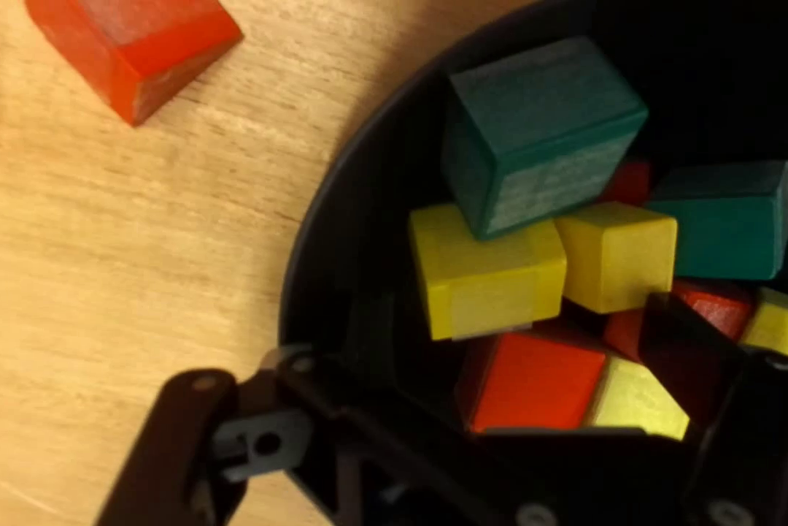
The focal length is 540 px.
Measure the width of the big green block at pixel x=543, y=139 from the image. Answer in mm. Something like 54 mm.
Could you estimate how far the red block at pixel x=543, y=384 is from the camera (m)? Its depth is about 0.174 m.
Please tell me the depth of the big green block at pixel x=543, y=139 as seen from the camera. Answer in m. Maybe 0.123 m.
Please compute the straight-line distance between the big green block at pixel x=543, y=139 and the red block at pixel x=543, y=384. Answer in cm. Around 8.6 cm, point to point.
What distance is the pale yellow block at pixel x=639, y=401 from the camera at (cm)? Approximately 17.5 cm.
